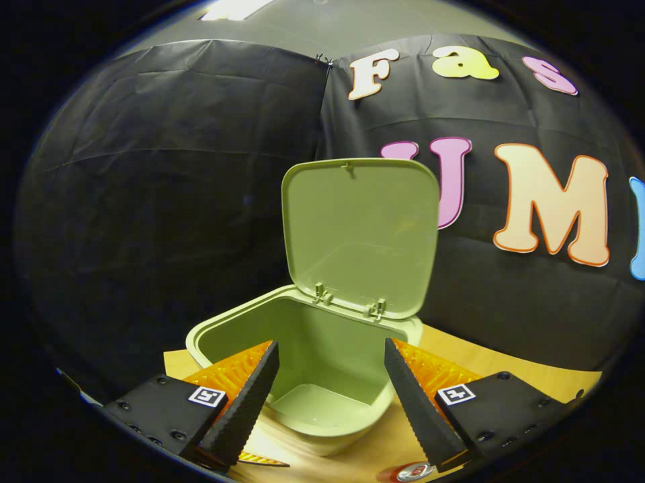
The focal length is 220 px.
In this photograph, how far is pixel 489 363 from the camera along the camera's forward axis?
362 millimetres

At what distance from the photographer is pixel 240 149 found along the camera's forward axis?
0.666m

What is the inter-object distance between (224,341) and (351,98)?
1.063 meters

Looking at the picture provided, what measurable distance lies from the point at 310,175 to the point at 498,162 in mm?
522

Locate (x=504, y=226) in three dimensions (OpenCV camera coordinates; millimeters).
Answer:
(465, -49, 399)

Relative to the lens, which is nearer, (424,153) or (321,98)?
(424,153)

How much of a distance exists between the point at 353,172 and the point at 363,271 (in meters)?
0.127

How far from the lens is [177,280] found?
62.2 centimetres

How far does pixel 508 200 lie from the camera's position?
0.381 m

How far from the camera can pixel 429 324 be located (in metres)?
0.612

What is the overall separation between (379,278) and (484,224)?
43.4cm

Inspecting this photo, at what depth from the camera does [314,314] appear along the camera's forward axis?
29.9 centimetres

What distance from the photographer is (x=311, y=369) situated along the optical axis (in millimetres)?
370

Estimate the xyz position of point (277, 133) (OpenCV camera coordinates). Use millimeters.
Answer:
(-186, -497, 756)

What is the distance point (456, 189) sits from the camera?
50.3cm

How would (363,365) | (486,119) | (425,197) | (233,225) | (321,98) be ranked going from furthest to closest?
(321,98), (233,225), (486,119), (363,365), (425,197)

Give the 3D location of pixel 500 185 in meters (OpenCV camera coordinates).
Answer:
(0.457, -0.172, 0.393)

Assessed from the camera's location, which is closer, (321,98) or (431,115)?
(431,115)

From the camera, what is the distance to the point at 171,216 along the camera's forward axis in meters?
0.572

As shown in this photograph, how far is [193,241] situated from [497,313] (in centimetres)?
97.8

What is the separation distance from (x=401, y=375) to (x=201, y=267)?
2.415 feet

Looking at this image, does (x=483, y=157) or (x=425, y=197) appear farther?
(x=483, y=157)

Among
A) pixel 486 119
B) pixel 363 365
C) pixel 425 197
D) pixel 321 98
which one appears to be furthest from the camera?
pixel 321 98
